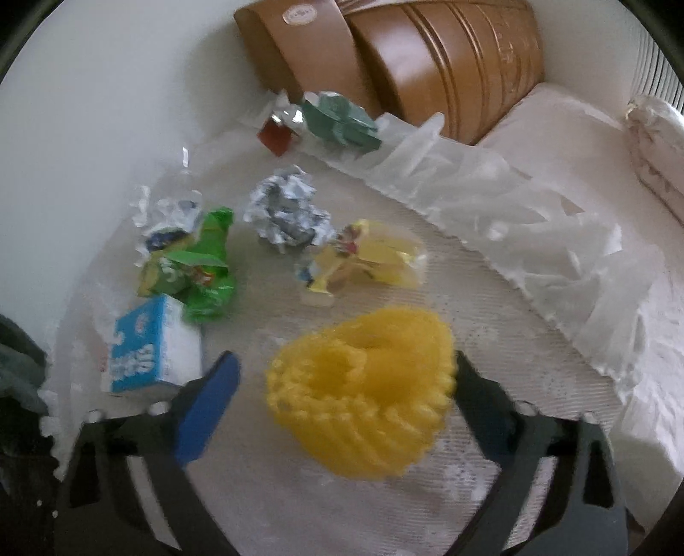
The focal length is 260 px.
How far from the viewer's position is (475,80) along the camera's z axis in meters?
0.44

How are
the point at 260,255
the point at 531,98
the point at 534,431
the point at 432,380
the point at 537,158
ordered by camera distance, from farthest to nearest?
the point at 531,98
the point at 537,158
the point at 260,255
the point at 432,380
the point at 534,431

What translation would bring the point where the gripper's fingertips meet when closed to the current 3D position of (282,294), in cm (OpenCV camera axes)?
(-4.1, -2.8, 4.6)

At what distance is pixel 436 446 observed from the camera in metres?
0.11

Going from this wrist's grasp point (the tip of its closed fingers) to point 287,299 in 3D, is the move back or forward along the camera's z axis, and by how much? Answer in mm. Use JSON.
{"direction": "forward", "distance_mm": 43}

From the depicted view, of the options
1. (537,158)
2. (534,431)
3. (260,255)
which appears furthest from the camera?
(537,158)

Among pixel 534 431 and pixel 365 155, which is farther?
pixel 365 155

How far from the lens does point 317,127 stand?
200 millimetres

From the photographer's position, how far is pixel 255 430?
136 mm

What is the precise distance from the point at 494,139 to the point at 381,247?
2.464 ft

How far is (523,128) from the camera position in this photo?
23.53 inches

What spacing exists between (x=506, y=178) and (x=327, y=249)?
5.63 inches

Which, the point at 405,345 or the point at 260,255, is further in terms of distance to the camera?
the point at 260,255

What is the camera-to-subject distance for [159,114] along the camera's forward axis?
0.27 meters

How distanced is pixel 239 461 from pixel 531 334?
0.620ft

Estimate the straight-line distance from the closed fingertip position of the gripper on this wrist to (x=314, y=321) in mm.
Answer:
37

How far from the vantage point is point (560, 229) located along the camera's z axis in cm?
12.4

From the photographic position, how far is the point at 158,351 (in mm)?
130

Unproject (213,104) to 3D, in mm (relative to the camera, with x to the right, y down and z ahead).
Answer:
(-206, -284, 318)

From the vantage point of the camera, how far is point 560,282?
11.7 centimetres

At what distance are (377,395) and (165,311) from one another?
144mm

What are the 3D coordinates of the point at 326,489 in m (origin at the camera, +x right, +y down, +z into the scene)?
(-0.008, 0.113, 0.111)

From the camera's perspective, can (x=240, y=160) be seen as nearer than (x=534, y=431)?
No

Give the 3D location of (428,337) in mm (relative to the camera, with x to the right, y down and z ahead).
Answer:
(34, 22, 97)

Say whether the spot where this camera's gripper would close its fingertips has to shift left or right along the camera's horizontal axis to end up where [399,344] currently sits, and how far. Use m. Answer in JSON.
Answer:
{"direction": "right", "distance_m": 0.021}

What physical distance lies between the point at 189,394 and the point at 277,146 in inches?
10.25

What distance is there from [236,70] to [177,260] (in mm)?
375
